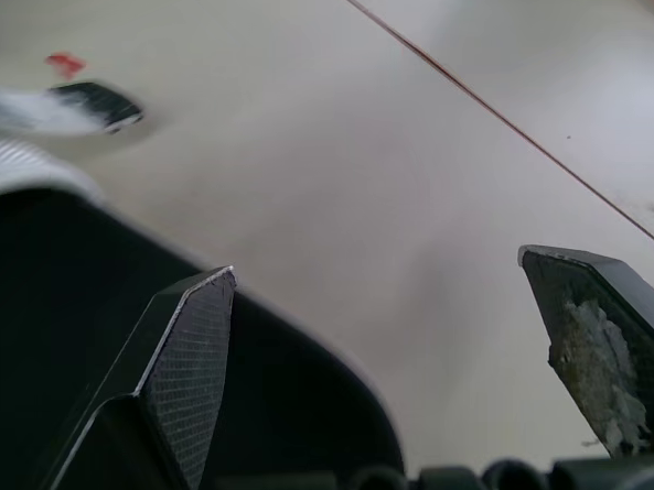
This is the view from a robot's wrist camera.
Operator: distance point <179, 368> and point <213, 392>
Answer in millimetres. Reply in plain English.
Robot: About 15 millimeters apart.
Operator: Which is further off, point <539, 233> or point <589, 358>? Reply in plain English.
Robot: Looks like point <539, 233>.
Operator: Point <133, 435>: more than 36 millimeters from the lens or not? (yes/no)
Robot: yes
